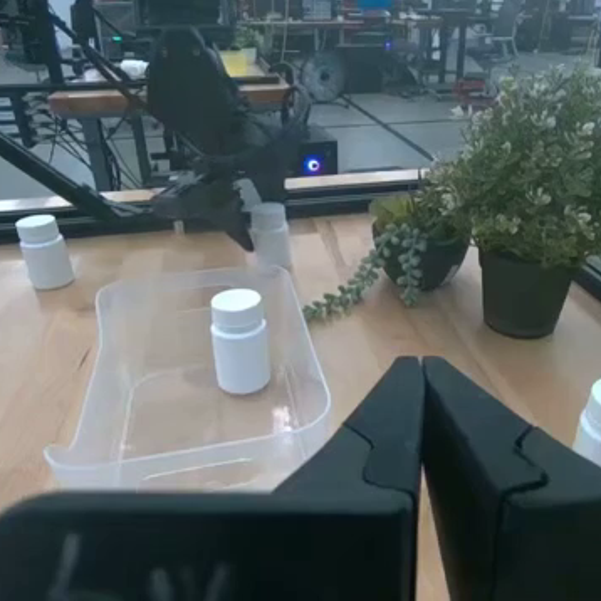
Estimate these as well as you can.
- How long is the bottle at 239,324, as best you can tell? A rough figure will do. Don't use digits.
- eight centimetres
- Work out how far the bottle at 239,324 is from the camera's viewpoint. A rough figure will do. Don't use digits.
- thirty-eight centimetres
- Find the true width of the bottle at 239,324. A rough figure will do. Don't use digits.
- four centimetres
